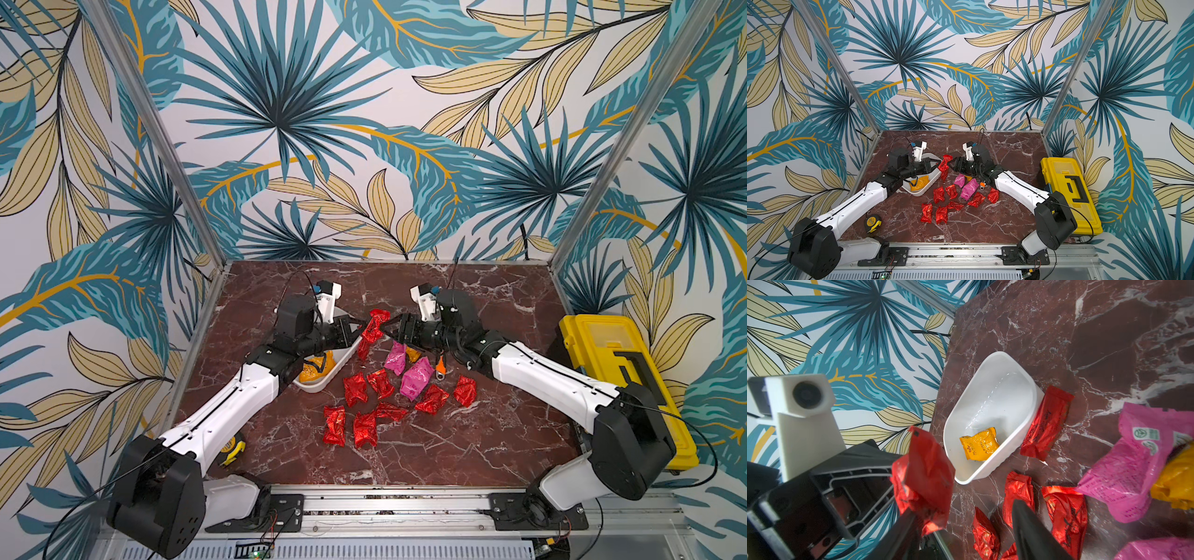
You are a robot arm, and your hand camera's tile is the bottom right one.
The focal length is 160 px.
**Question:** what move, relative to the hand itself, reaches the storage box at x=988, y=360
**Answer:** 1.7 inches right / 1.7 inches up / 10.6 inches forward

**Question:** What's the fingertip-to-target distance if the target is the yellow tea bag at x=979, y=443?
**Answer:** about 9.1 inches

